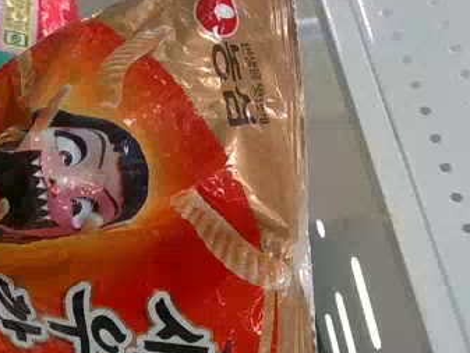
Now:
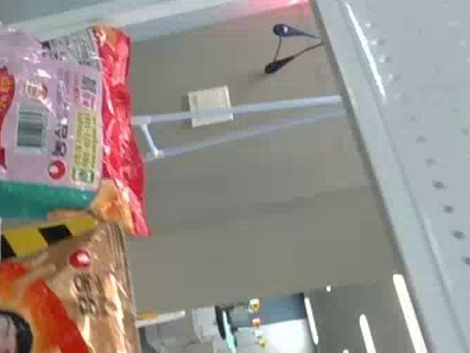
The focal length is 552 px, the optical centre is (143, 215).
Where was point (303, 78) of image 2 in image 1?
hidden
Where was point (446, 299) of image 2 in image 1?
[401, 152]
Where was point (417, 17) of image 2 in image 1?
out of view
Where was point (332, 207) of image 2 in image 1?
[319, 136]
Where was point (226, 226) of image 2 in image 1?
hidden
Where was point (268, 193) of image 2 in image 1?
hidden
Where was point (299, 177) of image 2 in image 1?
hidden
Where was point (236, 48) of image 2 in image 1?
out of view
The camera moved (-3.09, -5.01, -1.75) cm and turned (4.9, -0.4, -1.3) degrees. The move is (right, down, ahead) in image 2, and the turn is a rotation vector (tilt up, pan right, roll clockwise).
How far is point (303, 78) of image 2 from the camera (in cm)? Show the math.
Same point in image 1: hidden, so can't triangulate
Depth ≈ 157.7 cm
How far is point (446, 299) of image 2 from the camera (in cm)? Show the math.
Same point in image 1: (401, 152)
Lens distortion: small
With the camera's turn undone = (401, 152) rotated by (-4.9, 0.4, 1.3) degrees = (405, 205)
Parallax in y = 205 - 299 = -94 px
Pixels from centre = 205 - 215 = -10 px
Depth = (focal length * move down - pixels from centre * move ahead) / parallax = (552 * (-5.01) - (-10) * (-1.75)) / (-94) = (-2765.52 - 17.5) / (-94) = -2783.02 / (-94) = 29.6 cm
